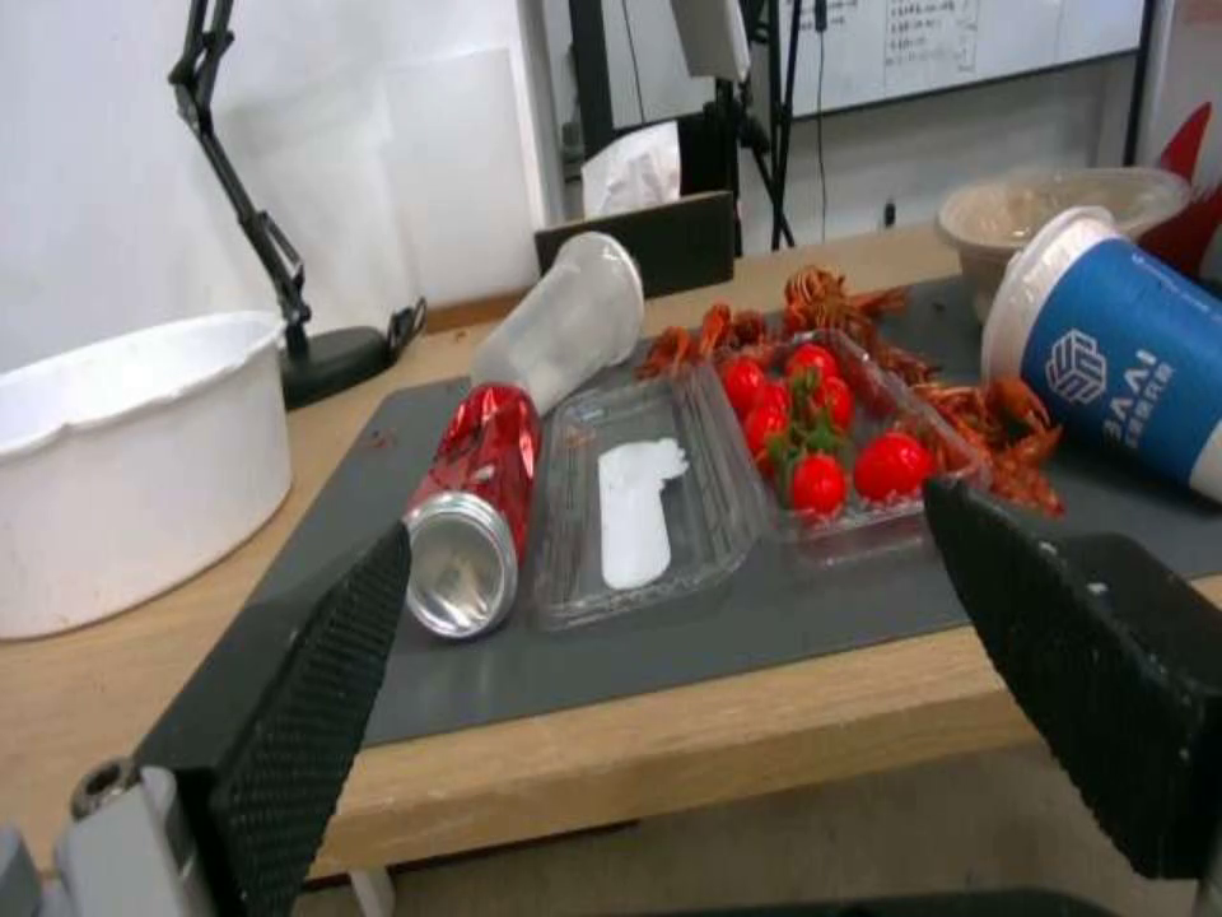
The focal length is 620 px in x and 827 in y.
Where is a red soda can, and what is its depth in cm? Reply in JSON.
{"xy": [477, 504], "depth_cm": 26.8}
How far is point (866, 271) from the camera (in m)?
0.68
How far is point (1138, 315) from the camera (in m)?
0.29
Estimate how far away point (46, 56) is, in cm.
72.8
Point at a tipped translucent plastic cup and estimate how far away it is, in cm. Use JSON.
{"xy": [568, 317], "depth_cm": 49.3}
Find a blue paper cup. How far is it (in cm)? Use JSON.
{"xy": [1122, 363], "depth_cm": 28.8}
